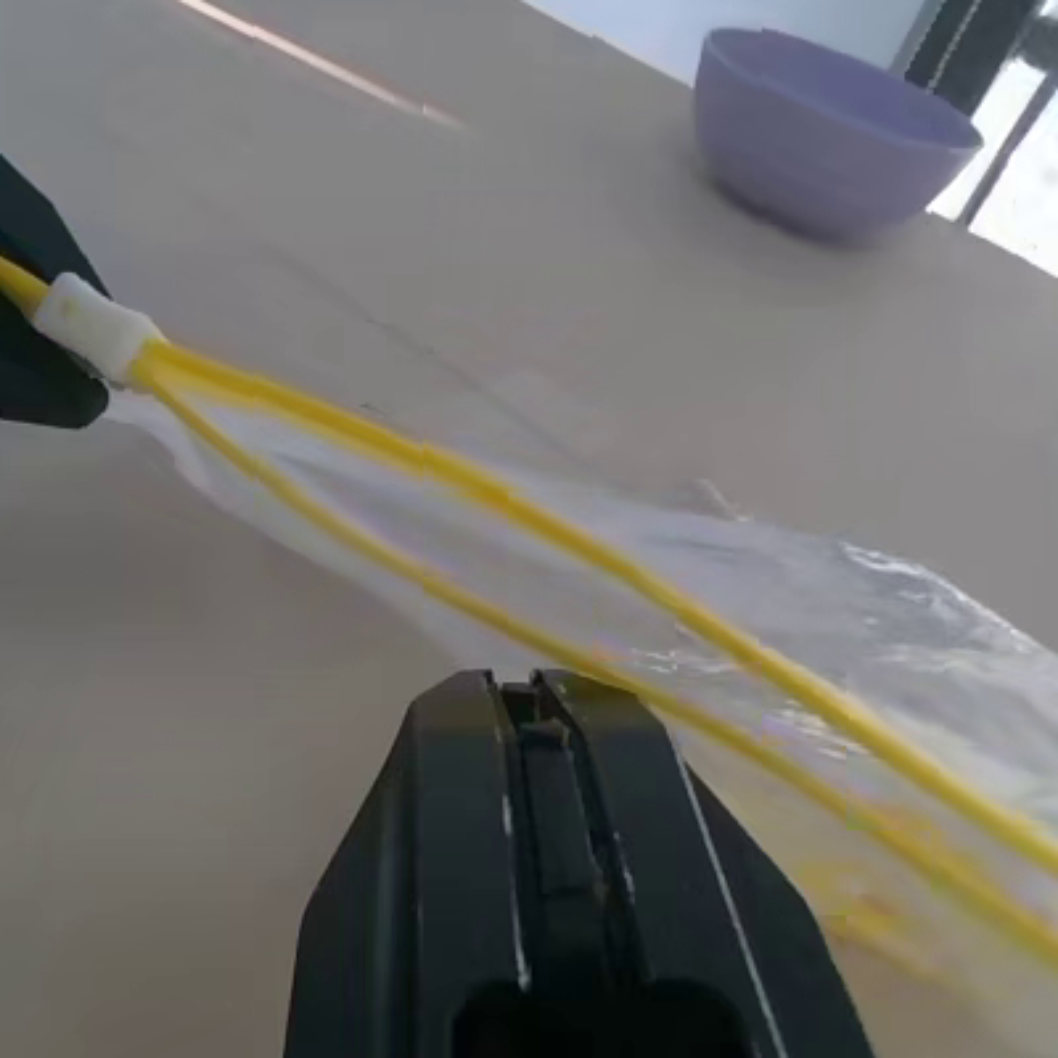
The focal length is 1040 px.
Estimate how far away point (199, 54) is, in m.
0.433
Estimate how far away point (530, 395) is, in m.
0.301
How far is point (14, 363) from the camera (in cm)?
11.9
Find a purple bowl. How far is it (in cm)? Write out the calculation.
Pixel: (773, 130)
Endpoints: (696, 92), (939, 189)
Apparent size = sqrt((939 - 696)**2 + (189 - 92)**2) = 262 px
True size ~ 11.4 cm
Distance = focal length * true size / apparent size = 1040 * 11.4 / 262 = 45.3 cm
